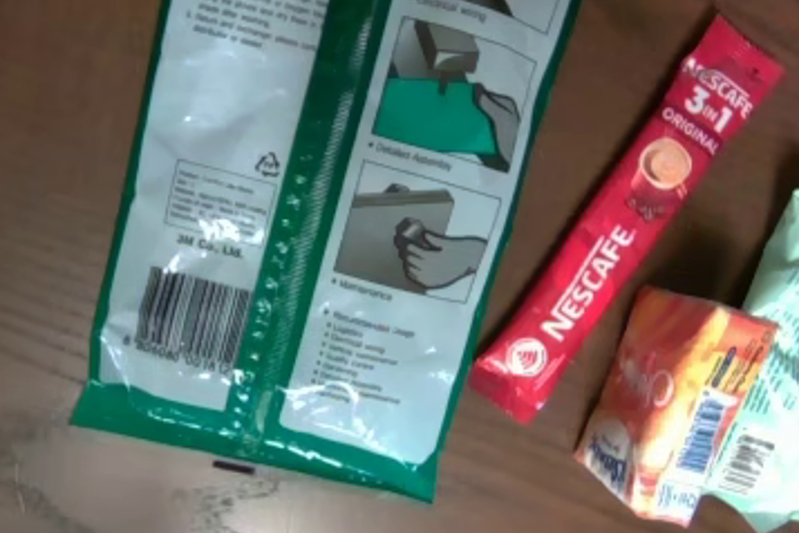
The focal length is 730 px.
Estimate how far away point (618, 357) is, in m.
0.277
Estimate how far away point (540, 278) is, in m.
0.267
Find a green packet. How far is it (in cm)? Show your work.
Position in the image: (287, 191)
Edges: (135, 143), (512, 223)
Size in the image = sqrt((512 - 135)^2 + (223 - 143)^2) = 385 px
Real size ≈ 13.2 cm
Distance = focal length * real size / size in the image = 730 * 13.2 / 385 = 25.0 cm
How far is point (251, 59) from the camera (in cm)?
23.9
